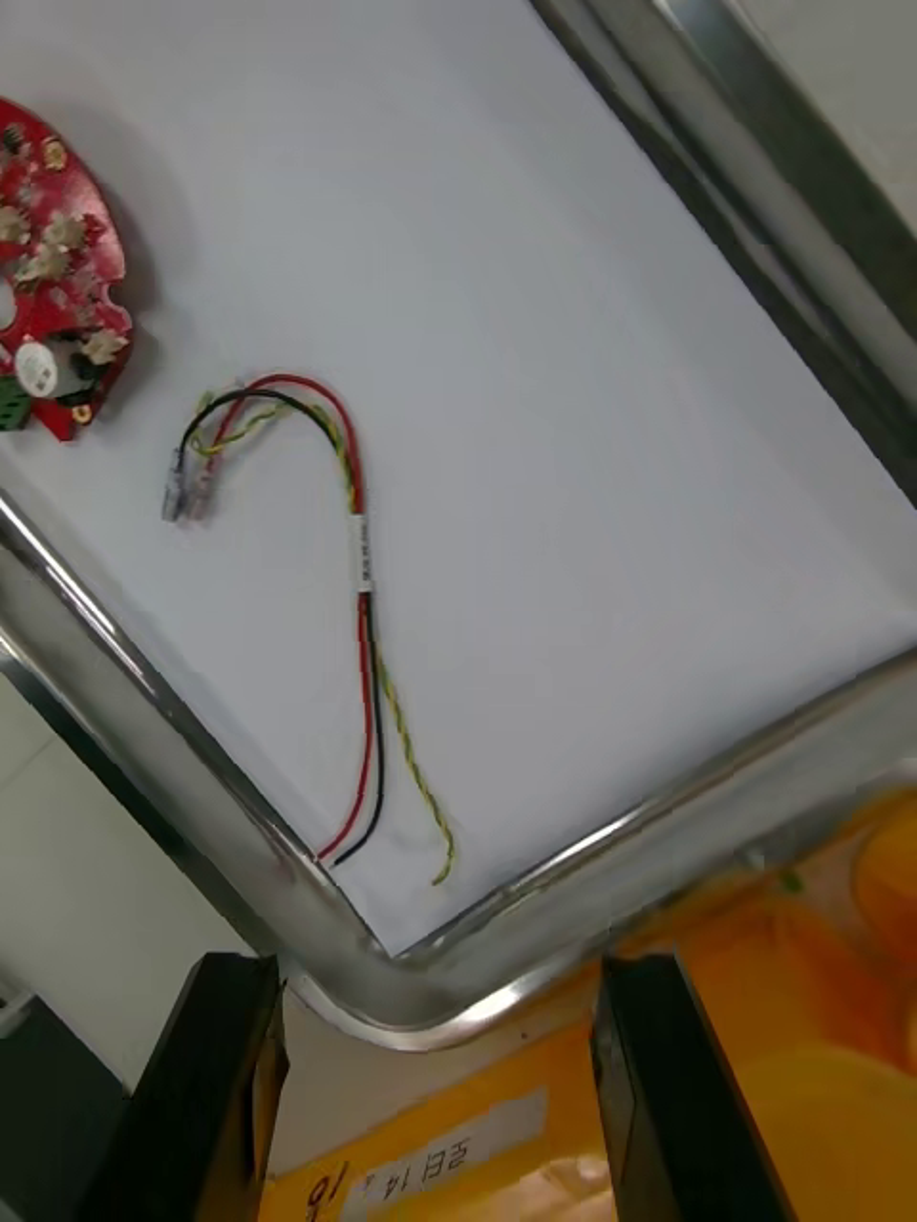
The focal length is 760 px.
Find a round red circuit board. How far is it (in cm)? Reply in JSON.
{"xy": [58, 249], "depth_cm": 20.9}
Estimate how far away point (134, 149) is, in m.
0.21
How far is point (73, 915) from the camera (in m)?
0.30
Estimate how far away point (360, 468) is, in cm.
22.3
